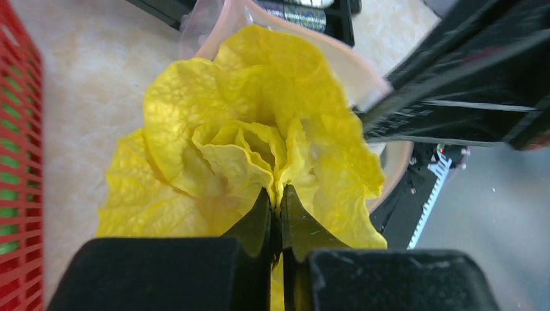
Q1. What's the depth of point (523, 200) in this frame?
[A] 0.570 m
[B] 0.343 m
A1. A

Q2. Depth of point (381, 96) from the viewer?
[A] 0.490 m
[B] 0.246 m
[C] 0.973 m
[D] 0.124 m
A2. D

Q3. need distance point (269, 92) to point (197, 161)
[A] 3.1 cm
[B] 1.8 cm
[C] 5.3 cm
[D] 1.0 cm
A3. C

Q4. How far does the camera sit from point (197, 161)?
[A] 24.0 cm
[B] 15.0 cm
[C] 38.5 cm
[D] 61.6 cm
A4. B

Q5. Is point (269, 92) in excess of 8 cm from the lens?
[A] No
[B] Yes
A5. B

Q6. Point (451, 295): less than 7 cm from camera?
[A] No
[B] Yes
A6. B

